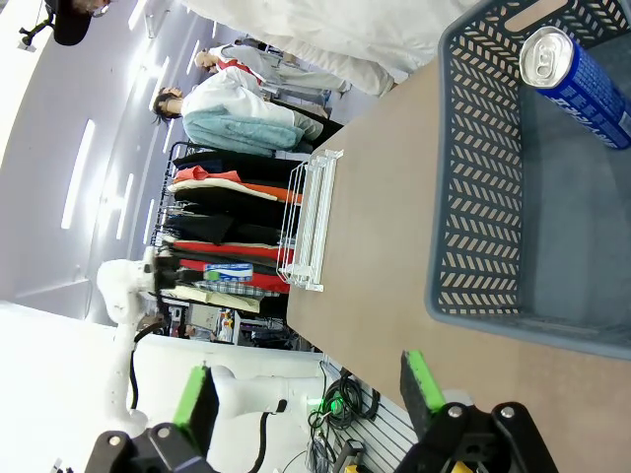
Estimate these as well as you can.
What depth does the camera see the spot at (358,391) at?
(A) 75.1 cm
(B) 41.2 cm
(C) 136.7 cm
(A)
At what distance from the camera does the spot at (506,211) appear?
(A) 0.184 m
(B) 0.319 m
(B)
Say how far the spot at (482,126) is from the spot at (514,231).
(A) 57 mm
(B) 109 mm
(B)
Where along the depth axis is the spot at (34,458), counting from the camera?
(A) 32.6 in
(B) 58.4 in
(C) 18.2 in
(A)
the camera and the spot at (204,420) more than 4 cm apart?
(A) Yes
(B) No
(A)
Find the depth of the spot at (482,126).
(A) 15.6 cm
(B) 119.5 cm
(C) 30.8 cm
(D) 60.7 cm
(C)
